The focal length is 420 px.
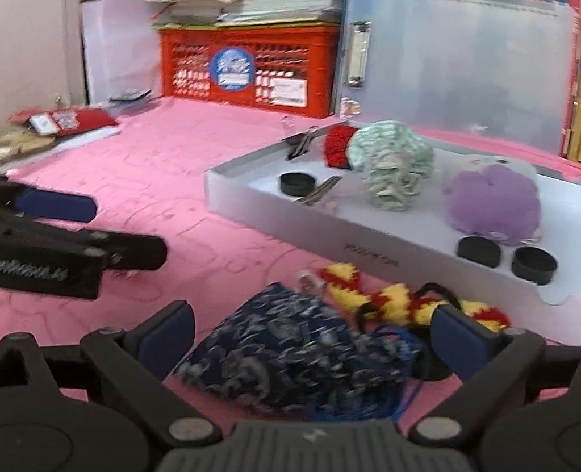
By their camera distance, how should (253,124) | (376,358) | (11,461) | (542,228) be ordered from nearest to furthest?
(11,461)
(376,358)
(542,228)
(253,124)

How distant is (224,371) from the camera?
0.170 m

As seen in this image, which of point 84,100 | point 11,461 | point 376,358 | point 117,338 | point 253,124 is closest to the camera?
point 11,461

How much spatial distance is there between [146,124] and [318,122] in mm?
258

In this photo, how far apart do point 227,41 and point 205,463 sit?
28.33 inches

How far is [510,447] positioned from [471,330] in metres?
0.056

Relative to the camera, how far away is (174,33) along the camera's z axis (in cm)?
72.2

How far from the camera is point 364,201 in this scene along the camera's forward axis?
0.349 m

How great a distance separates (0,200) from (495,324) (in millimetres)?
283

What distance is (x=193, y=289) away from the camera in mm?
248

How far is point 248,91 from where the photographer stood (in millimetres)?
683

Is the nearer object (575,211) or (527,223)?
(527,223)

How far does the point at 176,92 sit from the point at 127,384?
0.799m

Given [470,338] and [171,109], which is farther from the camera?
[171,109]

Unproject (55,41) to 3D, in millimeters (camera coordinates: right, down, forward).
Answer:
(-399, -314, 574)

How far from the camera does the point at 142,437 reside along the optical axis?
0.181ft

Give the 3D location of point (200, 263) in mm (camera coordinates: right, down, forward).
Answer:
(-59, 18, 273)

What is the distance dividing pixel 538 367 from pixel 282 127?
0.526 meters

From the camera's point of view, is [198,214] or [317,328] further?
[198,214]

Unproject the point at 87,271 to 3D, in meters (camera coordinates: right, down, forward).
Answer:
(-0.081, 0.015, 0.155)

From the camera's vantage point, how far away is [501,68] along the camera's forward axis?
0.469 m

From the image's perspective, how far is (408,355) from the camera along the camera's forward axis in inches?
6.53

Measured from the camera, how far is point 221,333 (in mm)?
182
